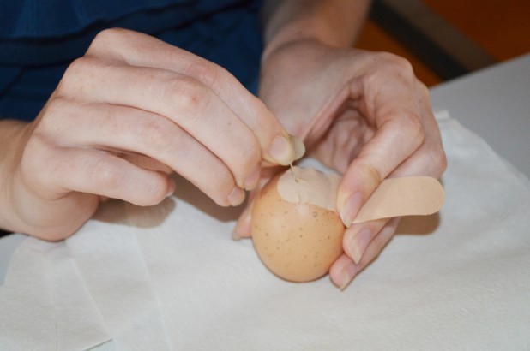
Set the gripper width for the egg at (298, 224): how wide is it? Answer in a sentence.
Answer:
That'd be about 4.3 centimeters.
